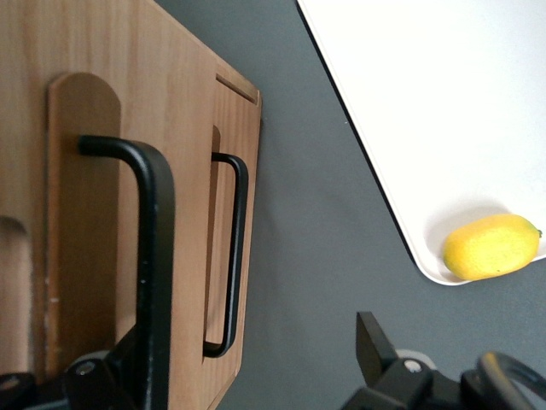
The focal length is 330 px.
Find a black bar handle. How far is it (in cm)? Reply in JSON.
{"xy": [150, 166], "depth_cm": 11.3}
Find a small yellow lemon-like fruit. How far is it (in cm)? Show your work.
Pixel: (496, 245)
Edge pixels: (485, 218), (499, 275)
Size in pixels = √((499 - 485)² + (275 - 218)²) = 59 px
Physical size ≈ 5.3 cm
Depth = focal length · physical size / size in pixels = 330 · 5.3 / 59 = 29.6 cm
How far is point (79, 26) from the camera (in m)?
0.127
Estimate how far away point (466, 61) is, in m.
0.321
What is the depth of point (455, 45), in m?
0.322
